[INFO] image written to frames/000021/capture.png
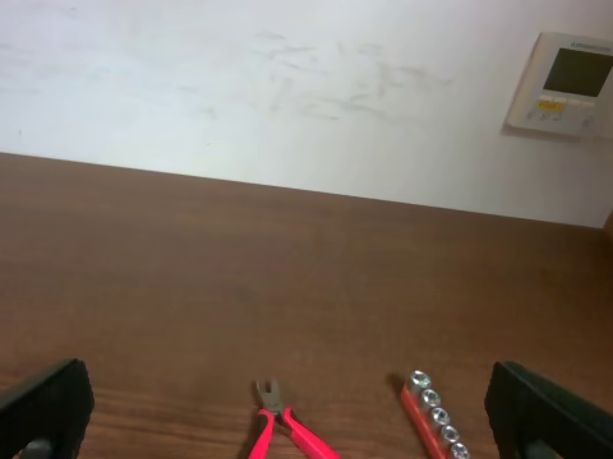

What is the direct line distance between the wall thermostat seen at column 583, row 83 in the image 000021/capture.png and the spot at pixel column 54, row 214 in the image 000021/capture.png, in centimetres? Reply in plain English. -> Between the wall thermostat seen at column 583, row 83 in the image 000021/capture.png and the spot at pixel column 54, row 214 in the image 000021/capture.png, the distance is 71.4 cm.
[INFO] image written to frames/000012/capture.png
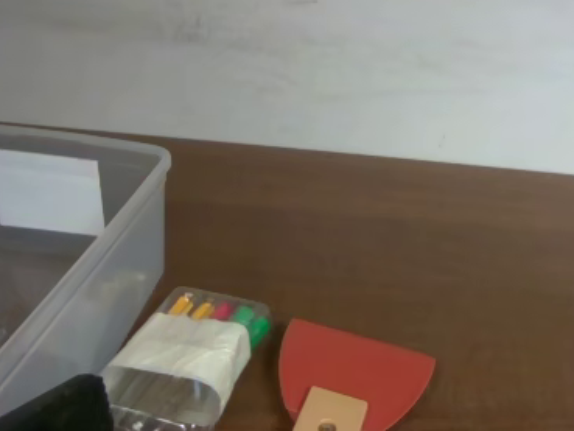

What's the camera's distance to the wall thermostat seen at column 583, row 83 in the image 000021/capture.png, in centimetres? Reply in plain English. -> Along the camera's viewing axis, the wall thermostat seen at column 583, row 83 in the image 000021/capture.png is 59.5 cm out.
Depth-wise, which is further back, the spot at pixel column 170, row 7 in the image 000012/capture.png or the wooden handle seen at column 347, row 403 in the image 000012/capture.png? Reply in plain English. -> Of the pair the spot at pixel column 170, row 7 in the image 000012/capture.png and the wooden handle seen at column 347, row 403 in the image 000012/capture.png, the one farther out is the spot at pixel column 170, row 7 in the image 000012/capture.png.
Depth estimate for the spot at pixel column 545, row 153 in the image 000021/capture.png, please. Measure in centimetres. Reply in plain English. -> Judging by eye, the spot at pixel column 545, row 153 in the image 000021/capture.png is 64.3 cm from the camera.
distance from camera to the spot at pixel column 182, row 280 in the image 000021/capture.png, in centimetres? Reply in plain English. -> From the lens, the spot at pixel column 182, row 280 in the image 000021/capture.png is about 39.5 cm away.
